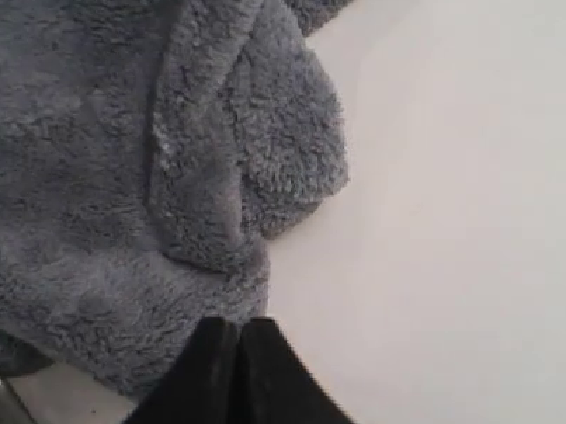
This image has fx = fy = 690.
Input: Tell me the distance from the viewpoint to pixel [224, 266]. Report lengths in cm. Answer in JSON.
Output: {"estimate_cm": 18.4}
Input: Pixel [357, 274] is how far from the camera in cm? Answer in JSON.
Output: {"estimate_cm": 20.3}
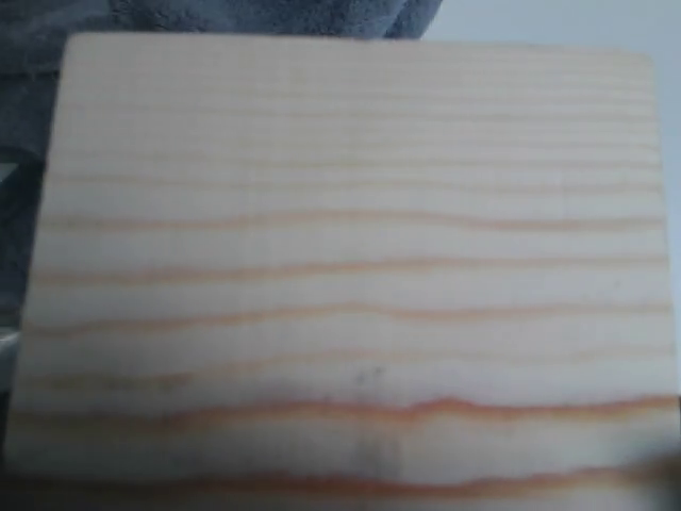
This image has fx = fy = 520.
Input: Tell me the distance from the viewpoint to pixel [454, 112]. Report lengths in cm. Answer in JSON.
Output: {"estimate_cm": 6.7}
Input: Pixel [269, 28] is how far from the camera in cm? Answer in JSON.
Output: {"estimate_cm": 23.3}
